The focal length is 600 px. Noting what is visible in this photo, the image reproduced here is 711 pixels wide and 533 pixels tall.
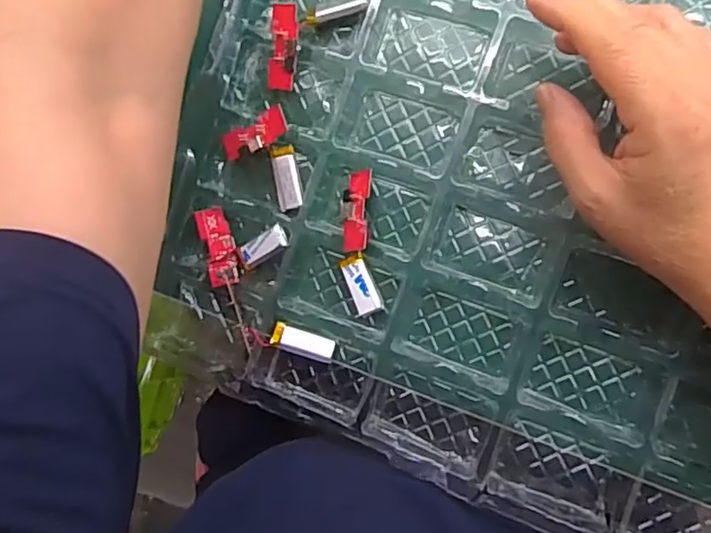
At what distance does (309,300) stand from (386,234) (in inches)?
2.24

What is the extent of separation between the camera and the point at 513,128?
0.310m

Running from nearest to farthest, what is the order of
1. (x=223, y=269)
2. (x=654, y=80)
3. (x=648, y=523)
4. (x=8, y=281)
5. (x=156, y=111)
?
(x=8, y=281)
(x=654, y=80)
(x=156, y=111)
(x=648, y=523)
(x=223, y=269)

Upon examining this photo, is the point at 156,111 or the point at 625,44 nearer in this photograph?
the point at 625,44

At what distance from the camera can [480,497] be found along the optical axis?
0.289 m

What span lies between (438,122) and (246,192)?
0.117m

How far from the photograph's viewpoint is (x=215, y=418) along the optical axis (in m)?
0.524

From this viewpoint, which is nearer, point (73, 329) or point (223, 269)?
point (73, 329)

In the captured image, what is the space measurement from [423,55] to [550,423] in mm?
203

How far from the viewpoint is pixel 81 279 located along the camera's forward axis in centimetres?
19.9

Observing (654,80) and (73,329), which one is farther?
(654,80)

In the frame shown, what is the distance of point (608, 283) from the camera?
0.317 m

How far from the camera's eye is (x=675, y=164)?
0.216 metres

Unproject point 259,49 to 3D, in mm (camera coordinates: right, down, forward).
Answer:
(-54, -122, 336)

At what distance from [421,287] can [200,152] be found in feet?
0.470

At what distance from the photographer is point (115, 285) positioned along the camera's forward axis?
208 mm

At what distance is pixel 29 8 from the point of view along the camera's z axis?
207 millimetres

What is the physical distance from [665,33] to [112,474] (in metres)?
0.263

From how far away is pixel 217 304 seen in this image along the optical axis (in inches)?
13.54

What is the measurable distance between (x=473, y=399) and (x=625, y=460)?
7.8cm

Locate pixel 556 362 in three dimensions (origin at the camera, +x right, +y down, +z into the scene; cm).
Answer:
(10.2, 4.9, 30.2)

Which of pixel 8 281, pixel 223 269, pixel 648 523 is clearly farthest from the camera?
pixel 223 269

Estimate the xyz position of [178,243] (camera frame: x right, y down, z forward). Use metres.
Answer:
(-0.100, -0.013, 0.340)
